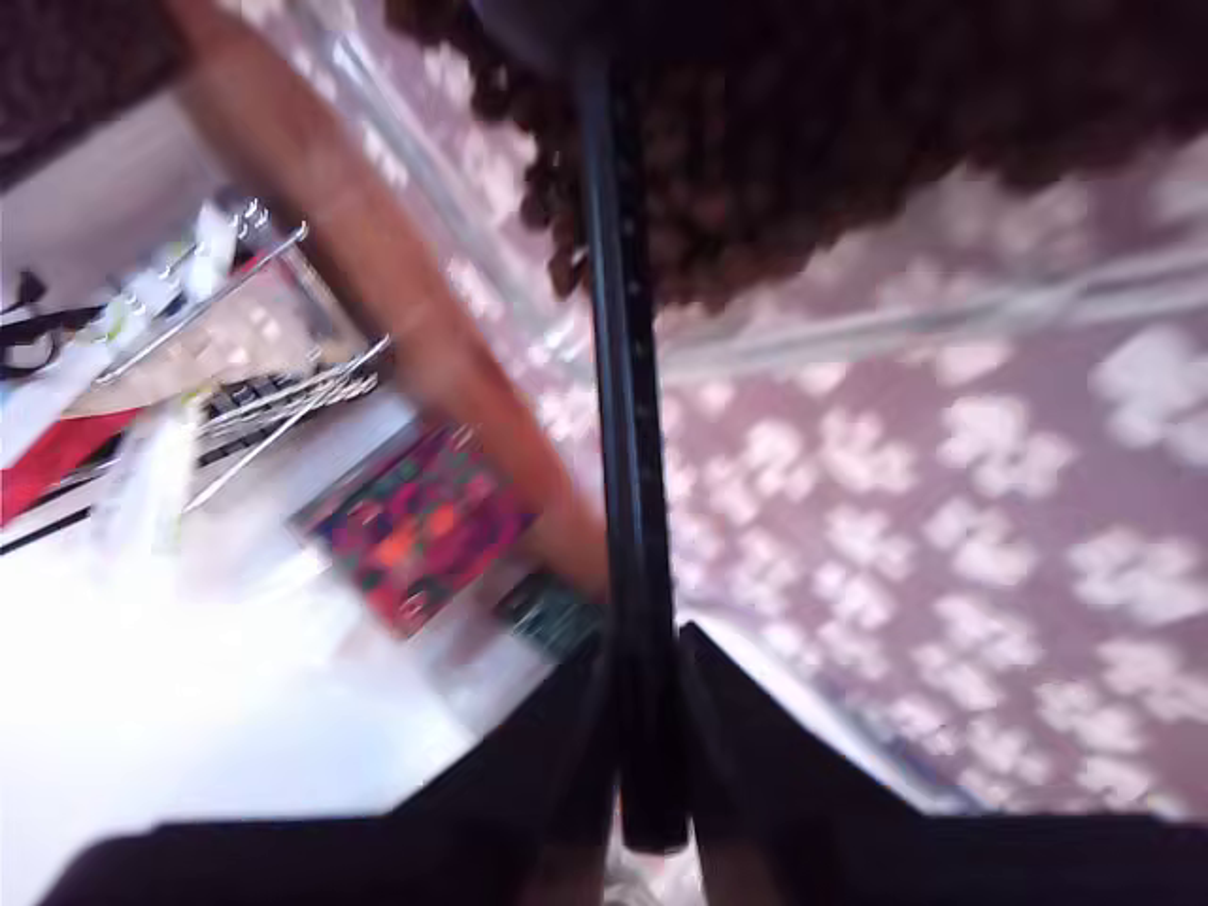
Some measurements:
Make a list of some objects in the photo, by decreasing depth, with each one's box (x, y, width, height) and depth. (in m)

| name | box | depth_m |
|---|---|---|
| colorful patterned box | [294, 427, 238, 209] | 0.568 |
| red object | [0, 410, 140, 117] | 0.471 |

